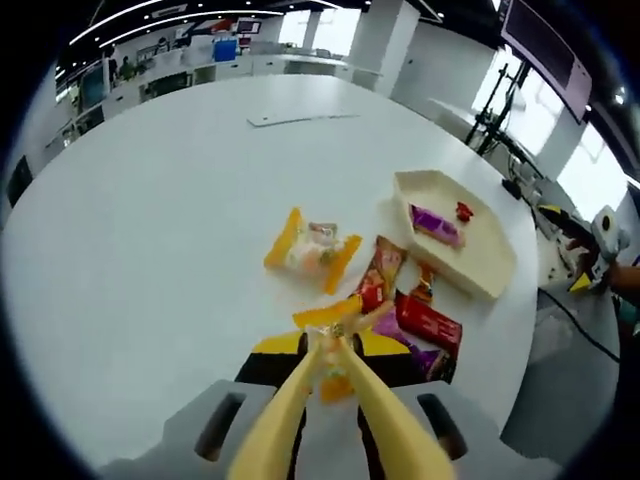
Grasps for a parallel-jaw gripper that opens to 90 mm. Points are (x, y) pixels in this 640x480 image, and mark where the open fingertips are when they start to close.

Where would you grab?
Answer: [[308, 220], [316, 305]]

